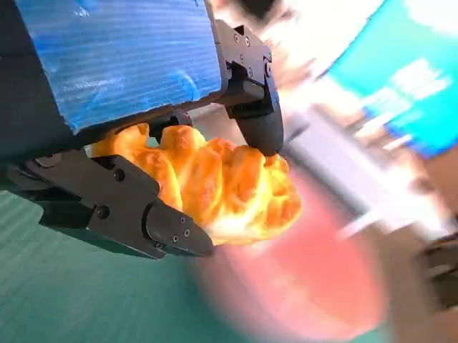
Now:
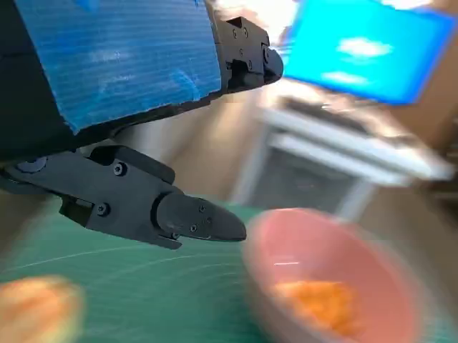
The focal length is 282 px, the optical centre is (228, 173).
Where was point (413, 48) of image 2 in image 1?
out of view
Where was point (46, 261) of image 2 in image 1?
out of view
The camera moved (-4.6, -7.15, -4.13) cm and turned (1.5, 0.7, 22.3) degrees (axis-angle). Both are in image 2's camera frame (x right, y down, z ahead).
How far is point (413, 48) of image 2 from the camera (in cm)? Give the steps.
Same point in image 1: out of view, so can't triangulate
Depth ≈ 110.2 cm
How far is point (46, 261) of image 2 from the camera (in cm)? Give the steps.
Same point in image 1: out of view, so can't triangulate
Depth ≈ 30.5 cm
